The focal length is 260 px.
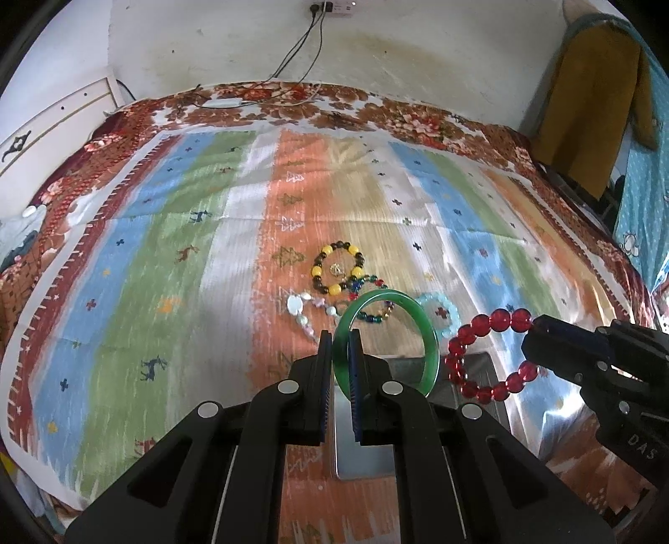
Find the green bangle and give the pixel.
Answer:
(389, 339)

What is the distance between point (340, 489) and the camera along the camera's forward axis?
161 mm

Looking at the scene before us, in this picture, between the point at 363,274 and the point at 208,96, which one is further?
the point at 208,96

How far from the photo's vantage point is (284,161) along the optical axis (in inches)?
19.64

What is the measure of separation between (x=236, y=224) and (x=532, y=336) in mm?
369

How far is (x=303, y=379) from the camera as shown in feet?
0.284

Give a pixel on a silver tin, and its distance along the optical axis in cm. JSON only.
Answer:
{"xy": [481, 368], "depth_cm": 19.0}

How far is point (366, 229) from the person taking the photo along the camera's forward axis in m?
0.390

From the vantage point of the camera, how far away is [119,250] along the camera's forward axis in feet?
0.917

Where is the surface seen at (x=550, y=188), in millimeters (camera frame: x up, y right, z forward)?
(387, 930, 797)

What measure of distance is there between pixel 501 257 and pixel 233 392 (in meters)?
0.480

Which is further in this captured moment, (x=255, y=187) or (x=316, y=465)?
(x=255, y=187)

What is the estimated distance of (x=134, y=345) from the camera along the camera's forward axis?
20.2cm

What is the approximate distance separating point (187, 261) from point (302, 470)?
0.274m

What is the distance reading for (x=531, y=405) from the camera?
8.81 inches

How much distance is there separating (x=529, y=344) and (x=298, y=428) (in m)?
0.119

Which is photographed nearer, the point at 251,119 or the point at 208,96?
the point at 251,119

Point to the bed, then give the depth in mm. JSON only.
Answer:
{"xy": [167, 234], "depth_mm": 314}

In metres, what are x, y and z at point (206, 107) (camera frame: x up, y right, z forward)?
(0.600, -0.472, 0.677)

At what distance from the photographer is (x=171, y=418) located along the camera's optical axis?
6.63 inches
